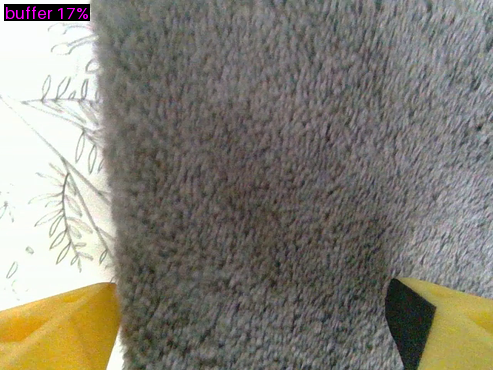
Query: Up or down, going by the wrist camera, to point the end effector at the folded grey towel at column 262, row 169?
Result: up
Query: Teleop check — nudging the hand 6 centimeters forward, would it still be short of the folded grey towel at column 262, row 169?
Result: no
